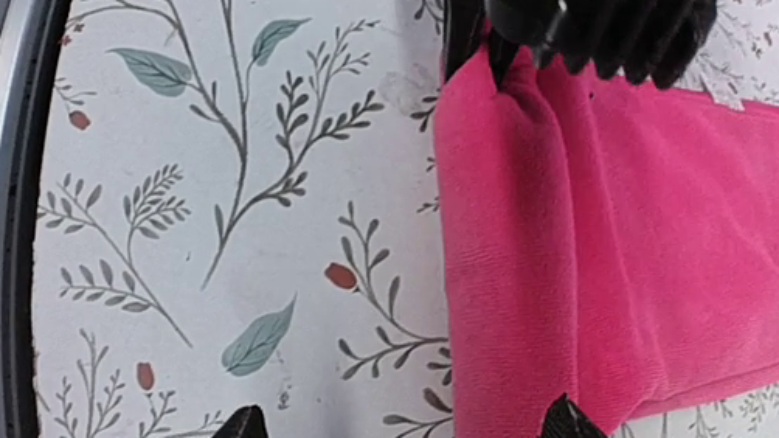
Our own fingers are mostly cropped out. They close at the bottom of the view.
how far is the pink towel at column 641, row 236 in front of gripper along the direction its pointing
Looking down the gripper's axis, the fingertips are behind the pink towel at column 641, row 236 by 0.092m.
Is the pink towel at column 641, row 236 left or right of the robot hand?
Aligning the TCP with the pink towel at column 641, row 236 requires a shift to the right.
